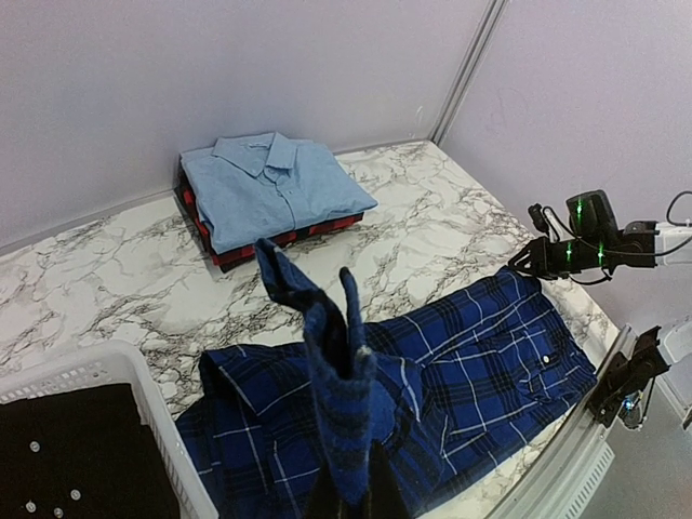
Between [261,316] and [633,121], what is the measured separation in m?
0.807

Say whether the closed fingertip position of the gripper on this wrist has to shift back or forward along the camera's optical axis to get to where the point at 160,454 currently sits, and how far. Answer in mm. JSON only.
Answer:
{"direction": "forward", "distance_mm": 227}

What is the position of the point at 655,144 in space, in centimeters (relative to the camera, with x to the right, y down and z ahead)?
(62.1, -25.0, 54.0)

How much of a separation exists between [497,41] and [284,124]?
573 millimetres

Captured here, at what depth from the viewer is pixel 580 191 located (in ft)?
2.376

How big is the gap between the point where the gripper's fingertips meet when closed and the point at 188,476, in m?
0.261

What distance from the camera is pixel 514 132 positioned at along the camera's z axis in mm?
813

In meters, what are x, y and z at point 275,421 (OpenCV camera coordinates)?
(-0.090, 0.180, 0.393)

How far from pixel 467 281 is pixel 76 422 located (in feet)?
2.094

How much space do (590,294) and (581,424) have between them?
379mm

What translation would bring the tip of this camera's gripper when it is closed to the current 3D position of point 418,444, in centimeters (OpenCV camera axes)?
(7.1, 14.1, 26.8)

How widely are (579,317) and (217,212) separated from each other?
0.720 meters

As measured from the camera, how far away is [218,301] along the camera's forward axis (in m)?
0.497

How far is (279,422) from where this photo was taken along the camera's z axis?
39.3cm

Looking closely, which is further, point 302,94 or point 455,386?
point 302,94

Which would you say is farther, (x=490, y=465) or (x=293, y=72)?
(x=293, y=72)

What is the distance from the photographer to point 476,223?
30.32 inches

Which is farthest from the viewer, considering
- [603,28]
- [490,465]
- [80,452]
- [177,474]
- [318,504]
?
[603,28]

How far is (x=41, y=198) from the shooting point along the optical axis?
449mm

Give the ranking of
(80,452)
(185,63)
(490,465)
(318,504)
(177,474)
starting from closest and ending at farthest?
1. (318,504)
2. (177,474)
3. (80,452)
4. (490,465)
5. (185,63)

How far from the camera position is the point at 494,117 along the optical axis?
33.08 inches

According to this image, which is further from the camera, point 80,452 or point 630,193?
point 630,193

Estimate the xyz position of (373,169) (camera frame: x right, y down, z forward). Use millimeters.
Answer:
(47, -218, 797)

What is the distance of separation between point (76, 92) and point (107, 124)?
7.9cm

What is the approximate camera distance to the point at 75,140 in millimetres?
428

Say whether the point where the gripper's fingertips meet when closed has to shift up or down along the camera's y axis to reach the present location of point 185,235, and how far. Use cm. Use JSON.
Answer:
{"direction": "up", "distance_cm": 10.4}

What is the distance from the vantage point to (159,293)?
18.76 inches
